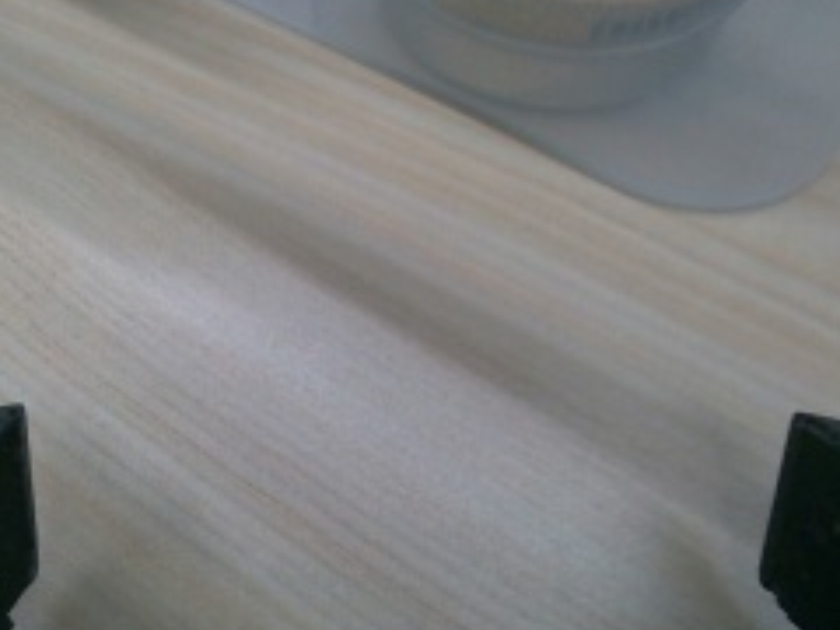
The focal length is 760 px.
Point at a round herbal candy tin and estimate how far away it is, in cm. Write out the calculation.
Location: (561, 33)
Opposite edges: (397, 31), (715, 31)
Size in the image = 715 - 397 = 318 px
True size ~ 6.5 cm
Depth = focal length * true size / size in the image = 760 * 6.5 / 318 = 15.5 cm
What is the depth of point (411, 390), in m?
0.115
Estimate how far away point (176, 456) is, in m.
0.110
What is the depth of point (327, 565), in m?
0.103
